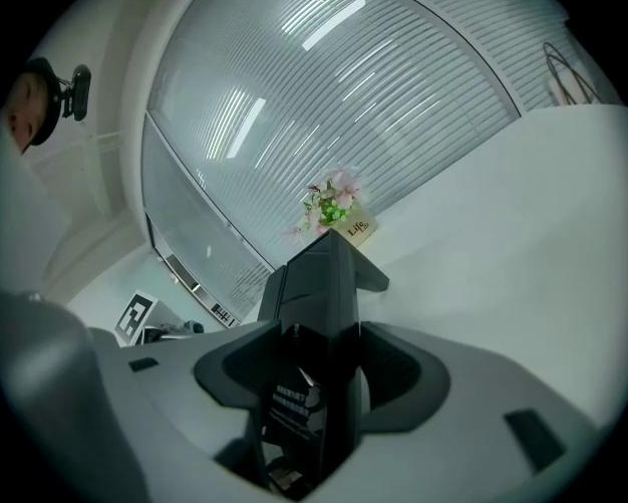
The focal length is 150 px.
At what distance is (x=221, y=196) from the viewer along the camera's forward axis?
0.61m

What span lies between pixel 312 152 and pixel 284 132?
0.377 feet

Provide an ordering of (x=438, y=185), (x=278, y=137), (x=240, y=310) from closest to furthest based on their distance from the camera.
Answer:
(x=438, y=185) < (x=278, y=137) < (x=240, y=310)

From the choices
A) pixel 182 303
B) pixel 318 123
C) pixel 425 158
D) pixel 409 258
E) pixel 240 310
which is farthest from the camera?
pixel 182 303

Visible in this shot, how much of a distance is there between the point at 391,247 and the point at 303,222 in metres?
0.19

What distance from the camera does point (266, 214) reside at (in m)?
0.58

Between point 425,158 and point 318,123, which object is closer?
point 425,158

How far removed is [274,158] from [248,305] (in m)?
0.99

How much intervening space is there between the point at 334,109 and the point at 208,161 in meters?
0.57

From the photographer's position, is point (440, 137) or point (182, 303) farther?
point (182, 303)

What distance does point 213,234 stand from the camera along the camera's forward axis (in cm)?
76.4

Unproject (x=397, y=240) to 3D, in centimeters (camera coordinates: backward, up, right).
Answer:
(-22.5, 1.7, 13.4)

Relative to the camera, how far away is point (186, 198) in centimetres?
70.4

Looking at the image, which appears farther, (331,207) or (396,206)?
(396,206)

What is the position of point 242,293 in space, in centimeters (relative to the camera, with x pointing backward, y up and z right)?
(-98.5, -29.4, -49.9)

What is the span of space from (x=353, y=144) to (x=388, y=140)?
9.5 centimetres

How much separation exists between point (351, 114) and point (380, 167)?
163mm

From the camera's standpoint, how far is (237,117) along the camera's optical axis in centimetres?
40.4

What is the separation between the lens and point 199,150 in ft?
1.71

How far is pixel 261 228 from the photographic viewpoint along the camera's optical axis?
62.8cm

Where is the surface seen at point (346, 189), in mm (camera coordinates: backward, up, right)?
(-254, 110, 58)

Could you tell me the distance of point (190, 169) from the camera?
59.1 centimetres

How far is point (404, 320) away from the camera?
0.364ft
